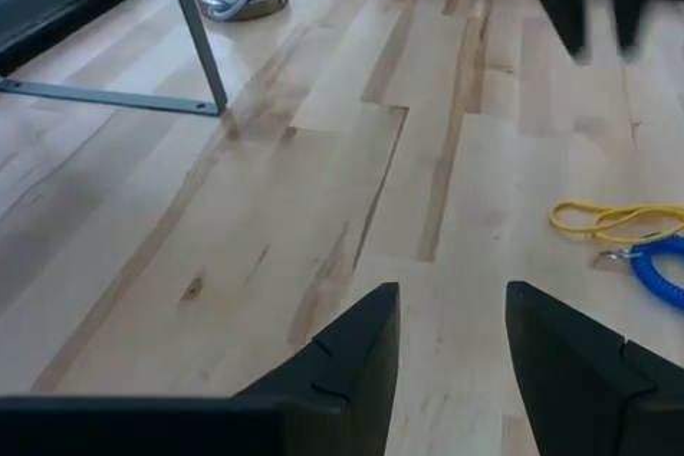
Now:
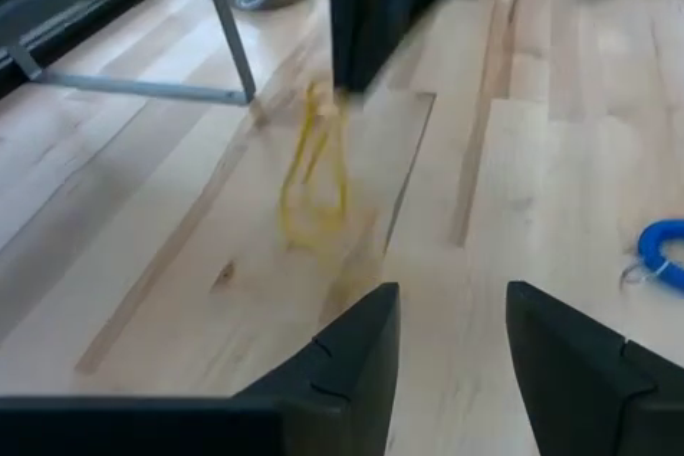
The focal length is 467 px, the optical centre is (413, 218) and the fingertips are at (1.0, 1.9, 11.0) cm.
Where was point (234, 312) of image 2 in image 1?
[202, 327]
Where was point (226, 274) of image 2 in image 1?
[193, 289]
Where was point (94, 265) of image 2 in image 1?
[57, 278]
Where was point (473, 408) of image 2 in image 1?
[441, 419]
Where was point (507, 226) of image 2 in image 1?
[477, 241]
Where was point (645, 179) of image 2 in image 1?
[611, 194]
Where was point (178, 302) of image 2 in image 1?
[145, 317]
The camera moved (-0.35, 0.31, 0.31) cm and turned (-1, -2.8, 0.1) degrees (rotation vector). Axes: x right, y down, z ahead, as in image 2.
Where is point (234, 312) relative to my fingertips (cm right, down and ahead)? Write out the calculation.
Same point in image 1: (202, 327)
Lens distortion: small
Without the rotation = (202, 327) rotated by (1, 2.8, -0.1) degrees = (230, 317)
Disparity in y = 317 - 312 = 5 px, too small to triangulate
Depth by eye ≈ 24.3 cm
Right of the camera = (x - centre x) * depth / focal length = (234 - 413) * 24.3 / 467 = -9.3 cm
Down from the camera = (y - centre y) * depth / focal length = (312 - 218) * 24.3 / 467 = 4.9 cm
Offset = (right, down, depth) - fingertips = (-9.3, 4.9, 24.3) - (1.0, 1.9, 11.0) = (-10.3, 3.0, 13.3) cm
If I closed now, would that point be between the fingertips? no
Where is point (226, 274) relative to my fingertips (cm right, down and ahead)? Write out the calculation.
Same point in image 1: (193, 289)
Lens distortion: small
Without the rotation = (193, 289) rotated by (1, 2.8, -0.1) degrees = (221, 280)
Disparity in y = 280 - 274 = 6 px, too small to triangulate
Depth by eye ≈ 26.0 cm
Right of the camera = (x - centre x) * depth / focal length = (226 - 413) * 26.0 / 467 = -10.4 cm
Down from the camera = (y - centre y) * depth / focal length = (274 - 218) * 26.0 / 467 = 3.1 cm
Offset = (right, down, depth) - fingertips = (-10.4, 3.1, 26.0) - (1.0, 1.9, 11.0) = (-11.4, 1.2, 15.0) cm
If I closed now, would that point be between the fingertips? no
